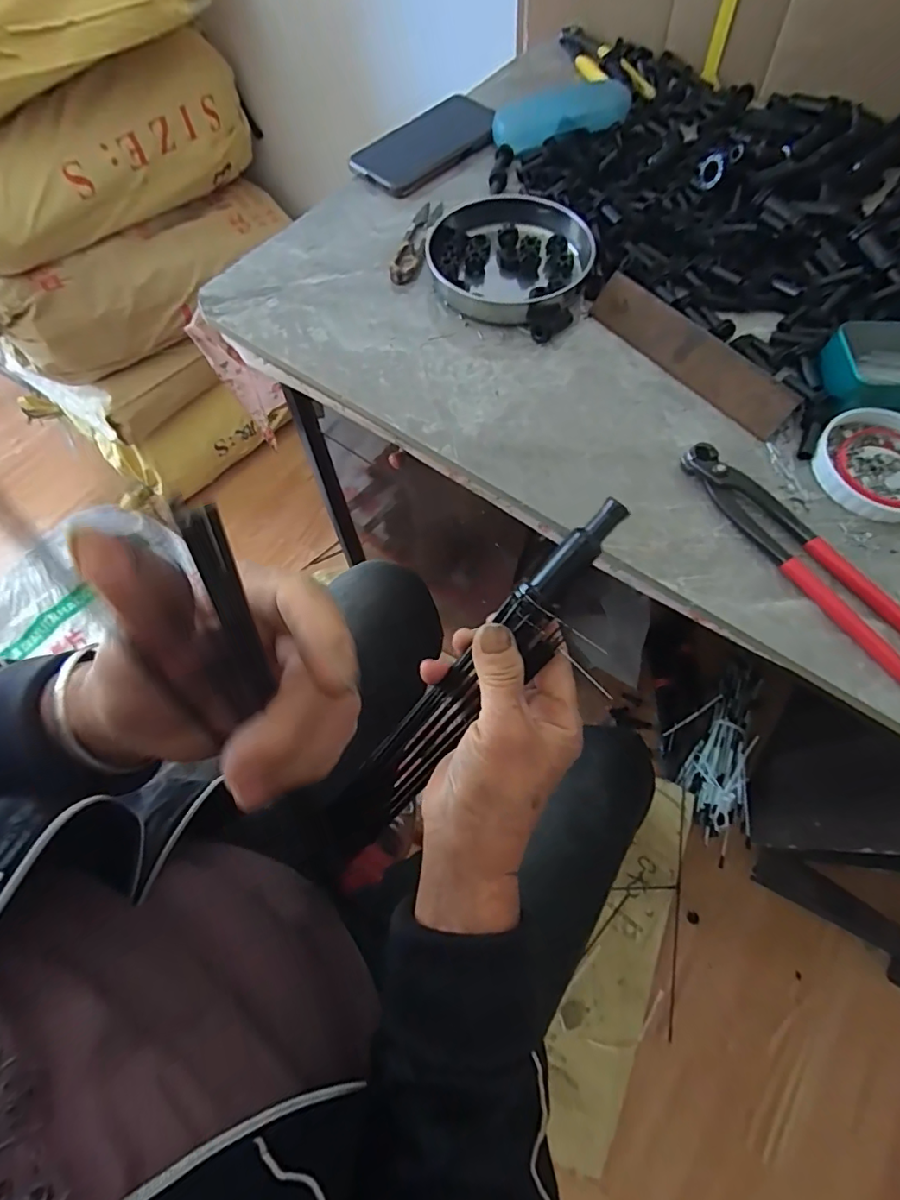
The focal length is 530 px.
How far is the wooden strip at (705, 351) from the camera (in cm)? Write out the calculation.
Edges: (601, 290), (786, 423)
Physical size parallel to the image plane ≈ 17.9 cm
Size in pixels = √((786 − 601)² + (423 − 290)²) = 228 px
Distance from the camera = focal length × physical size / size in pixels = 530 × 17.9 / 228 = 41.6 cm
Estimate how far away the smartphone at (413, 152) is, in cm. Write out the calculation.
Edges: (369, 181), (492, 109)
Physical size parallel to the image plane ≈ 14.6 cm
Size in pixels = √((492 − 369)² + (181 − 109)²) = 143 px
Distance from the camera = focal length × physical size / size in pixels = 530 × 14.6 / 143 = 54.1 cm
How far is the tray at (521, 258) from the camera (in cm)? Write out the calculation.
Edges: (425, 256), (596, 256)
Physical size parallel to the image plane ≈ 15.0 cm
Size in pixels = 596 − 425 = 171 px
Distance from the camera = focal length × physical size / size in pixels = 530 × 15.0 / 171 = 46.5 cm
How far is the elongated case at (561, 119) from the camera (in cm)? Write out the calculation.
Edges: (491, 134), (630, 92)
Physical size parallel to the image plane ≈ 15.3 cm
Size in pixels = √((630 − 491)² + (134 − 92)²) = 145 px
Distance from the camera = focal length × physical size / size in pixels = 530 × 15.3 / 145 = 55.9 cm
